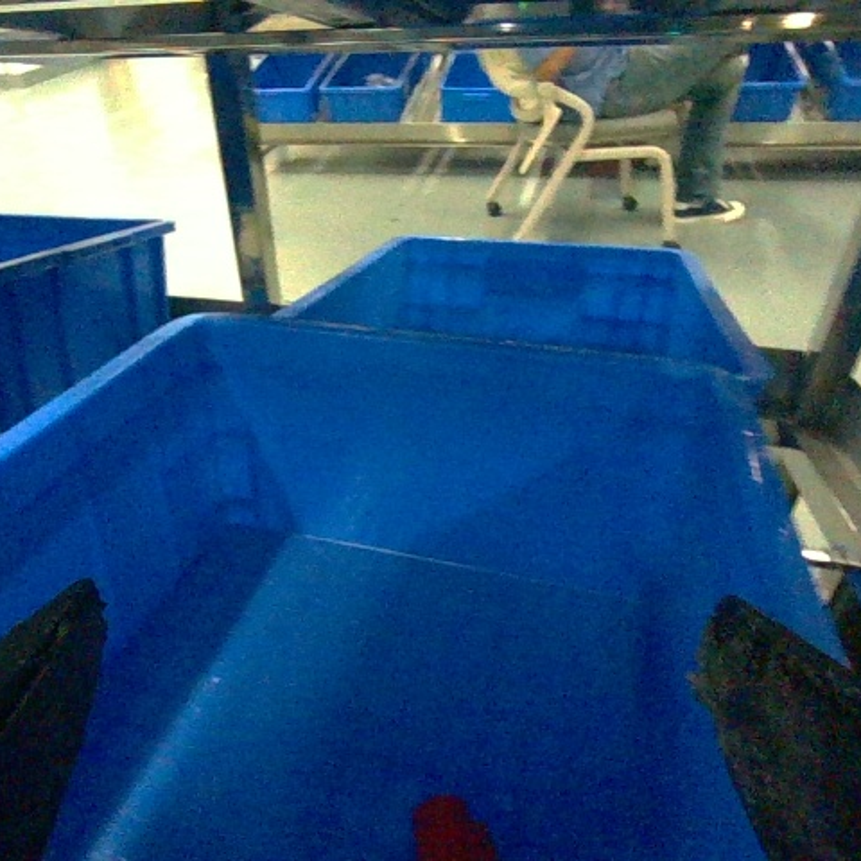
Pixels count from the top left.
[request] In this picture, the red block at 452,833 is left of the gripper or right?
[reply] right
[request] By how much, and which way, is the blue box at 185,341 off to the side of the gripper?
[reply] left: 108 mm
[request] Looking through the wrist camera, do I go up or down to face the red block at 452,833 head-on?
[reply] down
[request] Advance the TCP 180 mm along its approach direction: would it remain short of the blue box at 185,341? (yes/no)
[reply] yes
